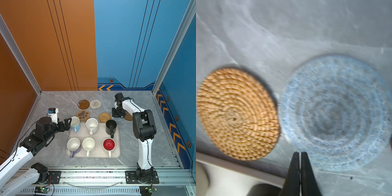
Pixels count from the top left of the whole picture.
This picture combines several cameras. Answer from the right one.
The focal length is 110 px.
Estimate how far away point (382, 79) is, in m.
0.086
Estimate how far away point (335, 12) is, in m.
0.087
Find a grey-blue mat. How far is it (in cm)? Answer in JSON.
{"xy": [335, 115], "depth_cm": 10.1}
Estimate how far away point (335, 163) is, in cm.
11.8
